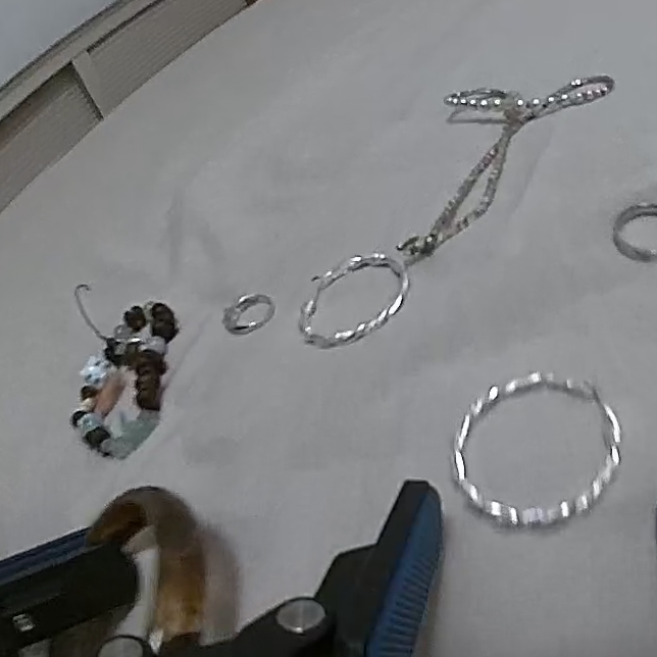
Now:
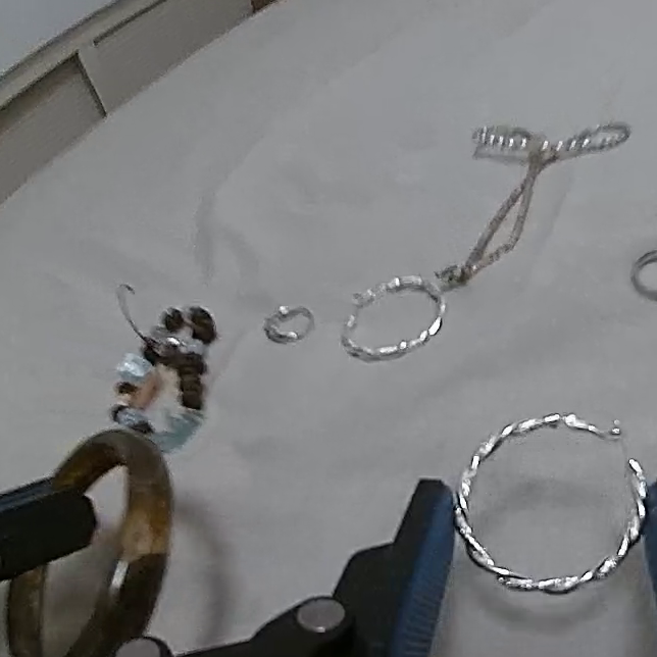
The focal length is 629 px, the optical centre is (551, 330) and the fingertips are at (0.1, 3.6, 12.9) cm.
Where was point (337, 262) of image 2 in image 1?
[300, 245]
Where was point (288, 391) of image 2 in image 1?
[246, 384]
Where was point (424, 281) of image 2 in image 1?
[387, 256]
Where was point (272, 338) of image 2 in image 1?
[231, 329]
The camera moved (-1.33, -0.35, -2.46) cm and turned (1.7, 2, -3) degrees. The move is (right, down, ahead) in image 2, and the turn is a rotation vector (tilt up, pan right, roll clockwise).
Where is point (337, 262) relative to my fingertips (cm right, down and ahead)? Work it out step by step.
In image 1: (300, 245)
Lens distortion: too large to triangulate
Depth by eye ≈ 24.7 cm
Right of the camera ≈ -8.8 cm
Down from the camera ≈ -2.8 cm
Offset = (right, down, depth) - fingertips = (-8.8, -2.8, 24.7) - (0.1, 3.6, 12.9) = (-8.9, -6.4, 11.8) cm
Would closing now pinch that exact spot? no
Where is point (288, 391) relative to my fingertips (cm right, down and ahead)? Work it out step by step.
In image 1: (246, 384)
Lens distortion: too large to triangulate
Depth by eye ≈ 19.8 cm
Right of the camera ≈ -8.9 cm
Down from the camera ≈ 2.1 cm
Offset = (right, down, depth) - fingertips = (-8.9, 2.1, 19.8) - (0.1, 3.6, 12.9) = (-9.0, -1.5, 6.9) cm
Would closing now pinch that exact spot? no
